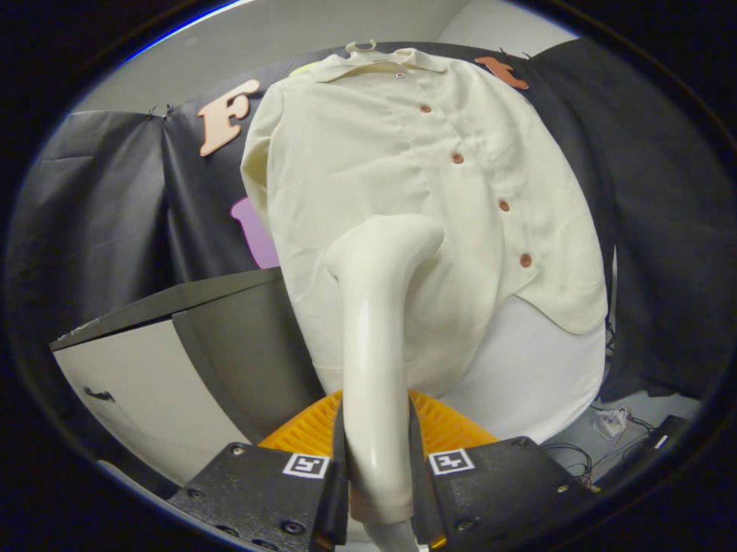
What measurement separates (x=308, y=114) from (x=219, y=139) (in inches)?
23.02

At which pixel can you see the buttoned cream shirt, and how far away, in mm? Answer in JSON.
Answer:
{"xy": [412, 199], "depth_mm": 261}

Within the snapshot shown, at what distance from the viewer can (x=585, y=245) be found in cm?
23.2

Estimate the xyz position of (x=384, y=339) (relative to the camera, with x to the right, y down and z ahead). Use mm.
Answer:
(8, 37, 126)

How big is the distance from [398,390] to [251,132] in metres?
0.379

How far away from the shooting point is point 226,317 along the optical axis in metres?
0.164

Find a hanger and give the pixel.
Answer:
(355,47)

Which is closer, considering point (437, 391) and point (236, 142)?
point (437, 391)

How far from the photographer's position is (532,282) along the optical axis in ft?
0.820

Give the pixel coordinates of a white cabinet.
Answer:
(137, 383)

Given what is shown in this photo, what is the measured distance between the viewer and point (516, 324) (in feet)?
0.816

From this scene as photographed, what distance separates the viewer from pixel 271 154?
0.264 meters

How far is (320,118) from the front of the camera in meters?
0.262

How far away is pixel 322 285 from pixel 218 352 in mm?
139

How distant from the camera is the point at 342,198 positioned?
0.260 meters

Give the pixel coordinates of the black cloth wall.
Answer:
(665, 231)

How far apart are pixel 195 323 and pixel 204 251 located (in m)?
0.681

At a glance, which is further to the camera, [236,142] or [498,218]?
[236,142]

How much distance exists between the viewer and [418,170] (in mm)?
262

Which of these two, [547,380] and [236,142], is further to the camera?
[236,142]

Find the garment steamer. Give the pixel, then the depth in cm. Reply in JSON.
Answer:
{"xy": [374, 337], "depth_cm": 12.6}

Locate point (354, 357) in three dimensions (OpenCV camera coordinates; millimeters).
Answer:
(-8, 48, 123)
